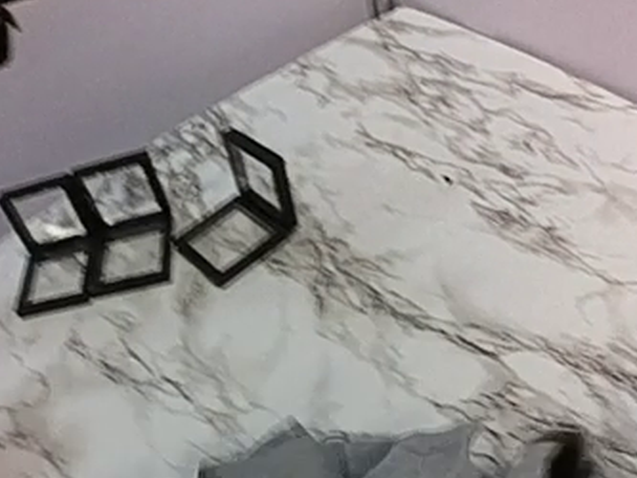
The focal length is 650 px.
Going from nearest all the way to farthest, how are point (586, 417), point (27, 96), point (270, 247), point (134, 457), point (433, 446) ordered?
1. point (433, 446)
2. point (586, 417)
3. point (134, 457)
4. point (270, 247)
5. point (27, 96)

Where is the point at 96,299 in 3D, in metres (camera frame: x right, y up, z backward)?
(-0.179, -0.047, -0.505)

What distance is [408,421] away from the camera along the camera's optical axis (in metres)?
0.386

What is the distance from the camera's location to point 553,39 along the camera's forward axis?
61.4cm

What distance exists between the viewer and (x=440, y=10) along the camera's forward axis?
72.6 centimetres

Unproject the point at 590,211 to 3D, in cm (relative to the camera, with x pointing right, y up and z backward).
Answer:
(21.2, 2.4, -48.1)

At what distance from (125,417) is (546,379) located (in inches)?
11.03

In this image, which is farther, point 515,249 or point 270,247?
point 270,247

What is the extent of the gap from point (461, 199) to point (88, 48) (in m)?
0.384

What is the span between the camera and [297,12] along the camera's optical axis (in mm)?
737

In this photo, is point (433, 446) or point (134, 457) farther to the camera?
point (134, 457)

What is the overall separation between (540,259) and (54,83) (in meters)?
0.471

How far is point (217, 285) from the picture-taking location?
0.492 m

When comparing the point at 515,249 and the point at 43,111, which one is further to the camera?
the point at 43,111

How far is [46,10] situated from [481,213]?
429 mm

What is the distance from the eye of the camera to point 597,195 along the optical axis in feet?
1.609

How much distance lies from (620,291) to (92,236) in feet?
1.398

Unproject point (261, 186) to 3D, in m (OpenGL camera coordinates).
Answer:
(-0.047, 0.044, -0.538)

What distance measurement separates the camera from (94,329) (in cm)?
48.3

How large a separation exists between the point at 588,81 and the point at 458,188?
0.207m

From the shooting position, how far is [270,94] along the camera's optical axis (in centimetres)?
67.1

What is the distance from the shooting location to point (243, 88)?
0.746m

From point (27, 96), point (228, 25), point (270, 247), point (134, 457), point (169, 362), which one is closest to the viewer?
point (134, 457)
